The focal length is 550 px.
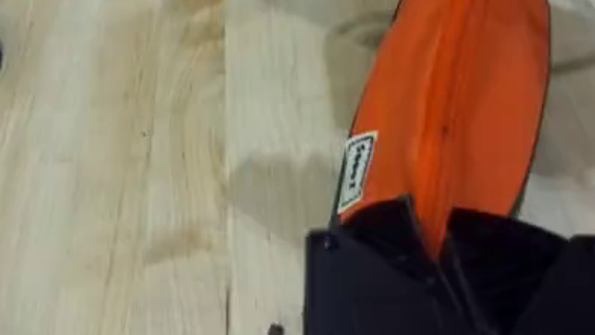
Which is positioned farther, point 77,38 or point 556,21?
point 77,38

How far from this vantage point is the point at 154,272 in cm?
29.4

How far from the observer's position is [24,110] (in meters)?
0.36

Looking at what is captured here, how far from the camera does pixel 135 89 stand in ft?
1.17

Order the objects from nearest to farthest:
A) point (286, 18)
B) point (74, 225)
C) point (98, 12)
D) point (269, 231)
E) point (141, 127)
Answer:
point (269, 231)
point (74, 225)
point (141, 127)
point (286, 18)
point (98, 12)

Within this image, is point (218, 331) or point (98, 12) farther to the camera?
point (98, 12)

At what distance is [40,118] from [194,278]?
161mm

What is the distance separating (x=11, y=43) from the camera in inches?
15.63

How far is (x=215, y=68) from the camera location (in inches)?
13.96

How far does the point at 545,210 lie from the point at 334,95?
13.2 cm

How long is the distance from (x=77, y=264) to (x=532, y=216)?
0.794 ft

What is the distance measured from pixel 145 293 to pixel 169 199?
0.05 metres

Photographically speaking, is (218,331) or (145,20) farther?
(145,20)

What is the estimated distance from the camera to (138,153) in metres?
0.33

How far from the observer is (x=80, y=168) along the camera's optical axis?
0.33 m

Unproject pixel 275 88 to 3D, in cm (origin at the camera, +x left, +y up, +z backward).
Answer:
(1.4, 4.9, -33.9)

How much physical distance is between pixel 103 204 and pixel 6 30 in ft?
0.59

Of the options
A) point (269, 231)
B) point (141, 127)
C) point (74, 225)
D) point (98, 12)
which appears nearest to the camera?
point (269, 231)

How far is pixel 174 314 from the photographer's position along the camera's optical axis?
0.923 ft

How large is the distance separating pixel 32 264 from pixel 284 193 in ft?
0.48

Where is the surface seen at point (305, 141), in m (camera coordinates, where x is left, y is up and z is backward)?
(-0.005, 0.015, -0.318)

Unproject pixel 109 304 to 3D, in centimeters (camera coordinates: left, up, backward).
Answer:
(9.9, -7.2, -29.0)

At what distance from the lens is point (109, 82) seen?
1.193 ft
